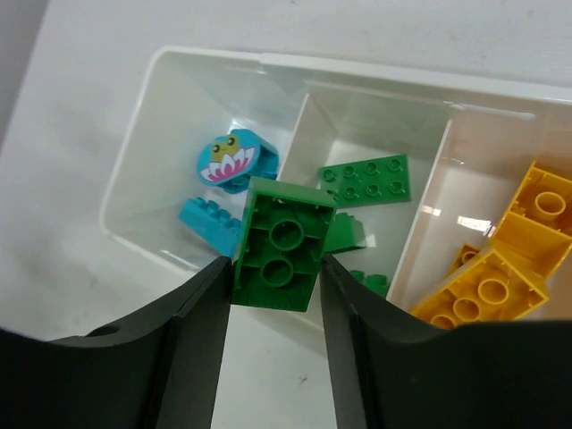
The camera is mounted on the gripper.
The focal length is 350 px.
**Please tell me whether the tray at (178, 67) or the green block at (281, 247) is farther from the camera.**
the tray

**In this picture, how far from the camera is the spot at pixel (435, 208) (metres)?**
roughly 0.238 m

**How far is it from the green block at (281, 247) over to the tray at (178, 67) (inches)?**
roughly 7.7 in

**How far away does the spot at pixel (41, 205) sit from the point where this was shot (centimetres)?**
roughly 44.7 cm

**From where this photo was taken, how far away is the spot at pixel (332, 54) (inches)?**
roughly 11.5 in

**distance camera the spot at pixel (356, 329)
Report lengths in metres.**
roughly 0.077 m

